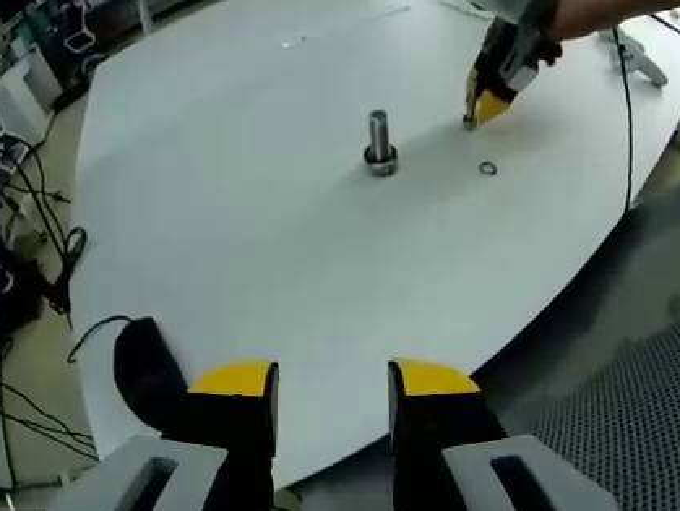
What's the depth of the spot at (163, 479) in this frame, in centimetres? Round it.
Around 6 cm
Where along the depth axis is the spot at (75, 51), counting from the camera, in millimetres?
Around 2642 mm
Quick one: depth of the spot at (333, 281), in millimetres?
Around 295 mm
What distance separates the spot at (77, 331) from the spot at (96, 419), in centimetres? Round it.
Around 11 cm
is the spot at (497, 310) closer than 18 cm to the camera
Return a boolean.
False
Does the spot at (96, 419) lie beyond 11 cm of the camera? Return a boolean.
True
